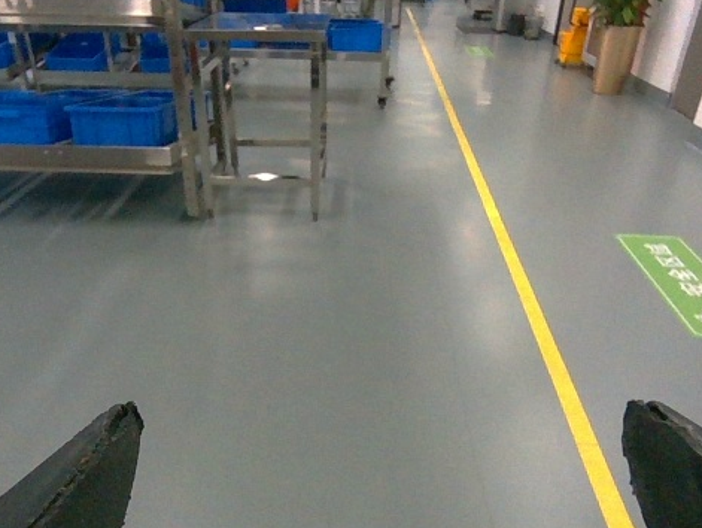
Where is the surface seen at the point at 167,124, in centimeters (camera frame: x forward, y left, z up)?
(244.8, 75.3, 57.0)

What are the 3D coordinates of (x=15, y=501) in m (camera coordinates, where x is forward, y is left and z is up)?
(0.071, 0.042, -0.030)

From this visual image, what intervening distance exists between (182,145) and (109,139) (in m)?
0.284

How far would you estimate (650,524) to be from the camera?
9.5 centimetres

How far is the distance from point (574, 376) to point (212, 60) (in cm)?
188.8

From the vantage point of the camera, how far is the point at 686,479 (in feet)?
0.283

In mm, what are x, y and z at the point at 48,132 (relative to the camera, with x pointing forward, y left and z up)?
(2373, 1217, 530)

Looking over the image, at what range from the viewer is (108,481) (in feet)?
0.271

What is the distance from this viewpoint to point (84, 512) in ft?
0.250

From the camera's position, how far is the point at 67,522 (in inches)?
2.85

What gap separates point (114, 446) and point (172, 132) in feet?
8.535

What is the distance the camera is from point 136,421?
0.315 feet

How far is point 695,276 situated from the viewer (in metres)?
2.309

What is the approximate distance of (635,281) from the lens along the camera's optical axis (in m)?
2.256

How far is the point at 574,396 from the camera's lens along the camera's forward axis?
5.399 ft
